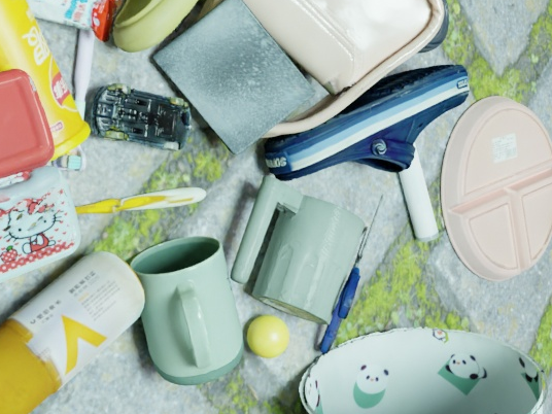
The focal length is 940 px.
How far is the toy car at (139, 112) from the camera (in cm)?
82.6
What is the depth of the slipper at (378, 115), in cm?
95.4
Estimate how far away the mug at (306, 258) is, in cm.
90.0
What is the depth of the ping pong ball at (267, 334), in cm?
89.9
